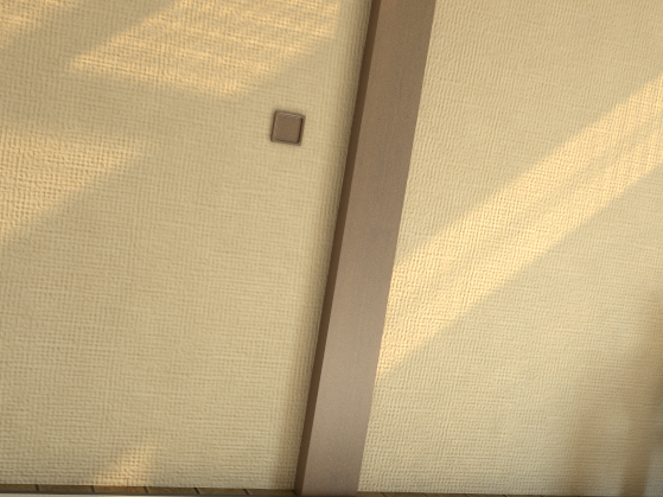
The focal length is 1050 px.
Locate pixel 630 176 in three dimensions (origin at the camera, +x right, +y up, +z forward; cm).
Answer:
(109, 26, 377)

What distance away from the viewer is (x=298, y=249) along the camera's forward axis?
3393 millimetres

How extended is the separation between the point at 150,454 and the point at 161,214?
74 centimetres

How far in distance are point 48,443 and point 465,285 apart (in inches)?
55.5

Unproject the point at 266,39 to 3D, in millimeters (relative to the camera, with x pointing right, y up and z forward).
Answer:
(-203, 650, 3264)

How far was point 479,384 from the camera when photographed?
3672mm

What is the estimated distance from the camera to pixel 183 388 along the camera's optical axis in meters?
3.33

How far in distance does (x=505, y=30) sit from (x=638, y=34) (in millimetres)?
549

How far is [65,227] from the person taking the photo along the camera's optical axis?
10.3 ft

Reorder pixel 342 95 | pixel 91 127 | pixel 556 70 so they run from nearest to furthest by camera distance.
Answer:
pixel 91 127 < pixel 342 95 < pixel 556 70

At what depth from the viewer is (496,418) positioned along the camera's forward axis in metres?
3.71

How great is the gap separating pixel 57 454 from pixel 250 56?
4.33 feet

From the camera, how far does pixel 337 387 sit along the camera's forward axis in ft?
11.2

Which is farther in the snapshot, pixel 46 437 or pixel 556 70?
pixel 556 70

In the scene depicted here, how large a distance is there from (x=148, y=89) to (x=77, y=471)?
3.79ft

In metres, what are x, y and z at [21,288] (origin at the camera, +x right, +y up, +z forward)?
(-0.89, -0.11, 3.14)

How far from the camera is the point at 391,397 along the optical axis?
357 centimetres

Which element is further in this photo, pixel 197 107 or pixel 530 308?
pixel 530 308

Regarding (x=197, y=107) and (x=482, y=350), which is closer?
(x=197, y=107)

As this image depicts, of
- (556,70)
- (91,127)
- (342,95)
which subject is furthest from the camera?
(556,70)

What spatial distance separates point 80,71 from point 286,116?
0.63 metres

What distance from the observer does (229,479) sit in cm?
342

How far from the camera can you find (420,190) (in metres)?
3.50
